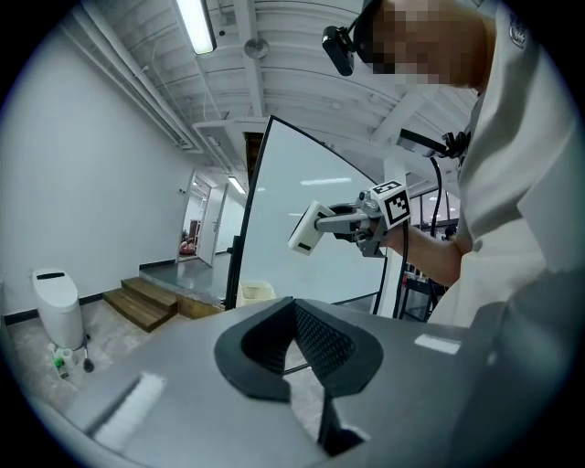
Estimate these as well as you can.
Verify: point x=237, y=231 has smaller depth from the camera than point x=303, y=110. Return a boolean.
false
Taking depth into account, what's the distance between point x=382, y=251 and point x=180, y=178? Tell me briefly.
The direct distance between point x=382, y=251 and point x=180, y=178 works out to 3.50 m.
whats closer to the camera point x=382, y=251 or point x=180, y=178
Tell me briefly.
Measured from the camera, the closer of point x=382, y=251 and point x=180, y=178 is point x=382, y=251.
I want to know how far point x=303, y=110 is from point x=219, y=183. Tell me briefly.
Between point x=303, y=110 and point x=219, y=183, the distance is 2.81 m.
